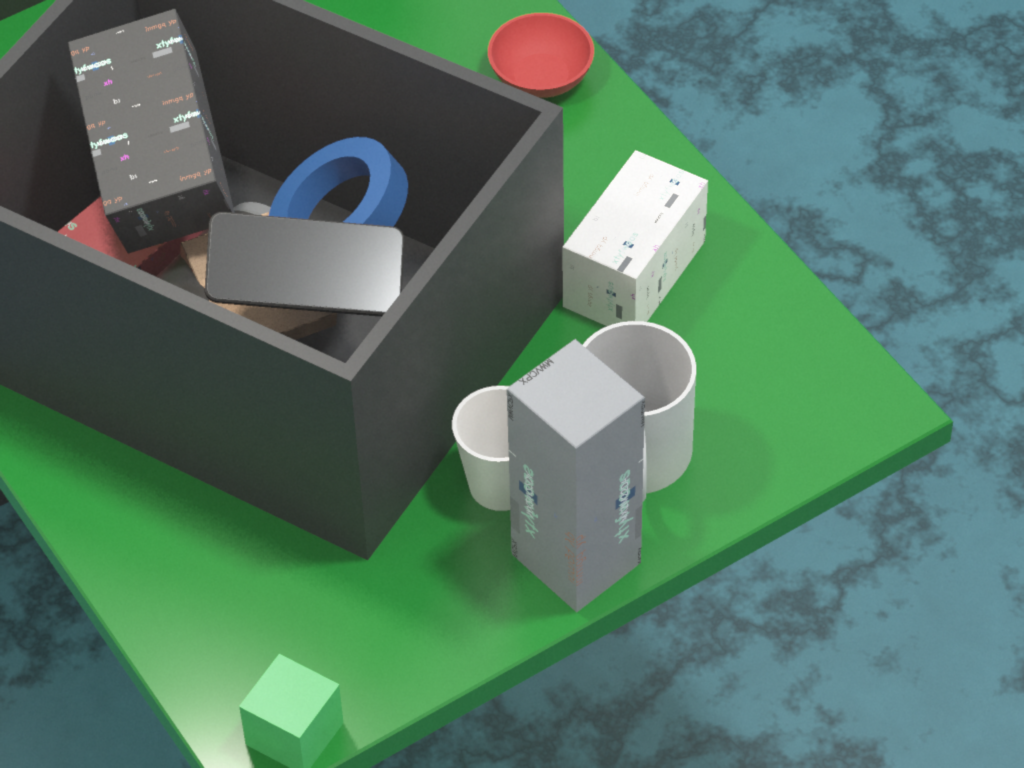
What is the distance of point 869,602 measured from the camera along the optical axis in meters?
3.10

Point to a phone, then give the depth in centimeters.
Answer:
(303,264), 231.5 centimeters

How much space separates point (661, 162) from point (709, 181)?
0.10 metres

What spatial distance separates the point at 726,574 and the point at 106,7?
3.191 ft

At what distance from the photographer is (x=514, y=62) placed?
267.1cm

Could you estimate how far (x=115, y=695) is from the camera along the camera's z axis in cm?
304.8

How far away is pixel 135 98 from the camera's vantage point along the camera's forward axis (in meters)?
2.37

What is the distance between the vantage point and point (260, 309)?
2.39 metres

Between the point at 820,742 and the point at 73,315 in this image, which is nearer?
the point at 73,315

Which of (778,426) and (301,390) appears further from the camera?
(778,426)

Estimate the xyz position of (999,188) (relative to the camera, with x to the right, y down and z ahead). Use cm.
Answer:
(53.6, -21.5, 343.3)

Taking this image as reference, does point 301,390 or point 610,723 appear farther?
point 610,723

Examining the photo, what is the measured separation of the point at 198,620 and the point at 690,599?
2.882 ft

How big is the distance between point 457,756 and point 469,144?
79.4cm

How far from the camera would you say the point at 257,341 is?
7.270ft

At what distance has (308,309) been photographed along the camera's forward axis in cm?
230.9

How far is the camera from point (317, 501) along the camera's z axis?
2.34 metres

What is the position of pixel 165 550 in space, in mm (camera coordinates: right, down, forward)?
(-263, 126, 2370)
